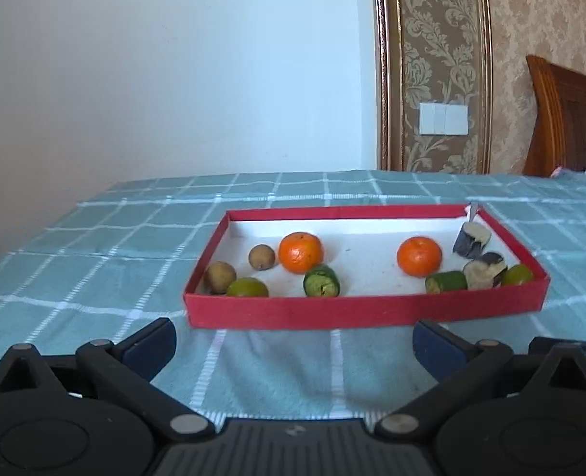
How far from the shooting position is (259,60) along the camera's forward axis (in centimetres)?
85.4

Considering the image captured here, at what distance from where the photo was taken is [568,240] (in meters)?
0.396

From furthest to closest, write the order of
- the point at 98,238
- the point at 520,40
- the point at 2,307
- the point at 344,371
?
the point at 520,40, the point at 98,238, the point at 2,307, the point at 344,371

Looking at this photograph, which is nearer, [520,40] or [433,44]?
[433,44]

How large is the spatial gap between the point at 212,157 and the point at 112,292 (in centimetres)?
65.4

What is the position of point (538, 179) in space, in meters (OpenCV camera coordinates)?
(0.572, -0.134, 0.688)

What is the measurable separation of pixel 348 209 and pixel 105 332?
11.90 inches

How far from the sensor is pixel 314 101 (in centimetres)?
92.7

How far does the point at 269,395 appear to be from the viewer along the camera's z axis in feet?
0.713

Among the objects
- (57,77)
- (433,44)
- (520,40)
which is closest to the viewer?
(57,77)

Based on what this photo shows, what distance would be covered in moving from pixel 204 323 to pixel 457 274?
0.215 meters

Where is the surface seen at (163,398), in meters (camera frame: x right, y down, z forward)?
(-0.028, 0.035, 0.069)

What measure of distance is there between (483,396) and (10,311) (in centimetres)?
41.4

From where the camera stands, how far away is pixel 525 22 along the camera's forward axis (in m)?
0.916

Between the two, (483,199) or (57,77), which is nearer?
(483,199)

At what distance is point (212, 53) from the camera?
82.2cm

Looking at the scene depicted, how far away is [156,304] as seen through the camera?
0.317 meters

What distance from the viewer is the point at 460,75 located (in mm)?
892

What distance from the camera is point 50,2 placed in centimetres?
65.0

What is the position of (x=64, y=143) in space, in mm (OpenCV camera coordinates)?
(-625, -257, 816)

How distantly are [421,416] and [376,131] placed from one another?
0.925 meters

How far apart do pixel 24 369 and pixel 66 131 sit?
967 mm

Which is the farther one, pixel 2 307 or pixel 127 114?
pixel 127 114
